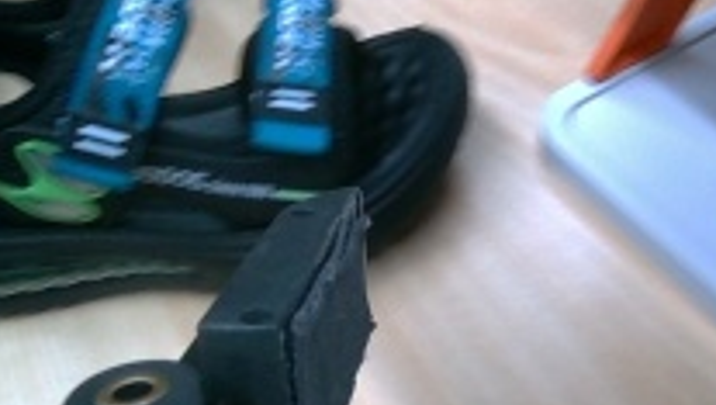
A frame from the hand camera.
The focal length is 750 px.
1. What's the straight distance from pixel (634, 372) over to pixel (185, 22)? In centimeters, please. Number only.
15.8
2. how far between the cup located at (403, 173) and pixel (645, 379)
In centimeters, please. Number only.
Can't see any cup
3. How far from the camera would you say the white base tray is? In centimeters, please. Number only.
23.5
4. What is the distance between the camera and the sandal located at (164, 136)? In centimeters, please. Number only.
21.4
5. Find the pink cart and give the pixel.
Pink cart not found
